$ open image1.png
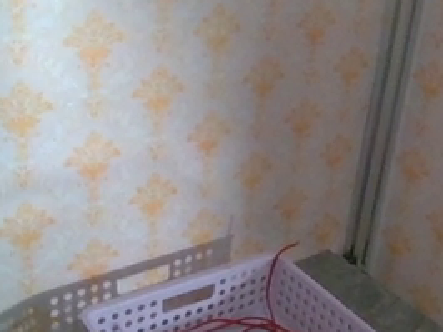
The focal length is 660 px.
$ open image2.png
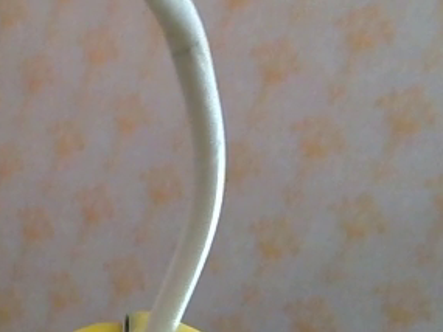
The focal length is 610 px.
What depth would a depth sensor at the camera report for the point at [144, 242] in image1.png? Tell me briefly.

That's 77.1 cm.

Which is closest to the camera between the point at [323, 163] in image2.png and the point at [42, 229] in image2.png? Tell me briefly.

The point at [323, 163] in image2.png is closest.

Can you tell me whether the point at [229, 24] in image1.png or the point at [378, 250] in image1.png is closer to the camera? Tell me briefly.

The point at [229, 24] in image1.png is closer.

